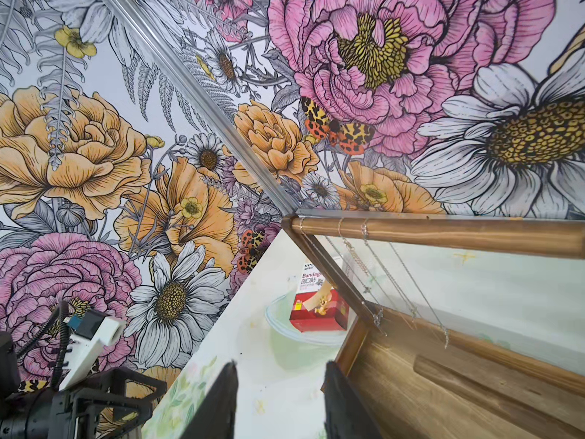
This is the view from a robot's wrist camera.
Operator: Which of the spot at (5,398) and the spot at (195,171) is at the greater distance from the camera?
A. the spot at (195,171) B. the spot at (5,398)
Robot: A.
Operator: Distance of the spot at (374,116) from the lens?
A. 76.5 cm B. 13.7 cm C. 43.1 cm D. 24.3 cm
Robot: C.
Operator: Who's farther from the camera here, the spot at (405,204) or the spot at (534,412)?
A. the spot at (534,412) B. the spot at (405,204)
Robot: B.
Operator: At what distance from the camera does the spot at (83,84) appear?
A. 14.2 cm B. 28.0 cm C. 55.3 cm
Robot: C.
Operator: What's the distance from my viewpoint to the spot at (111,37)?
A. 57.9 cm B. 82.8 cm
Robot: A.
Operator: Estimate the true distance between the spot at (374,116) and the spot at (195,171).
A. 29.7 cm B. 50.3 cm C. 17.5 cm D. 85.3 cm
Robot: B.
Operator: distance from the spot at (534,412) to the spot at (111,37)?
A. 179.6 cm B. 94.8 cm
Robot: B.
